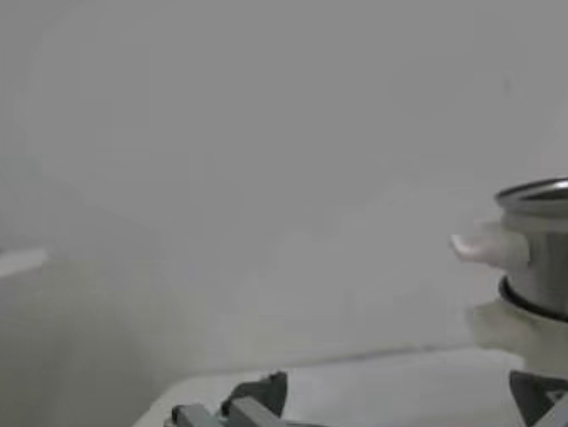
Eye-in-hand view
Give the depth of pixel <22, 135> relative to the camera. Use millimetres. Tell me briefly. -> Maybe 781 mm.
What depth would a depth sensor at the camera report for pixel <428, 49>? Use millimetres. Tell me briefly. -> It's about 671 mm away.
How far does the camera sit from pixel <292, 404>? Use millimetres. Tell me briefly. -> 624 mm from the camera.
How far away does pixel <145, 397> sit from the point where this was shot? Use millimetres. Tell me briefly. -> About 799 mm.
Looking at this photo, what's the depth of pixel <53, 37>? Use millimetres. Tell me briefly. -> Roughly 758 mm.
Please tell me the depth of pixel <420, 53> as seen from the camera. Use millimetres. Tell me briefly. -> Maybe 673 mm.
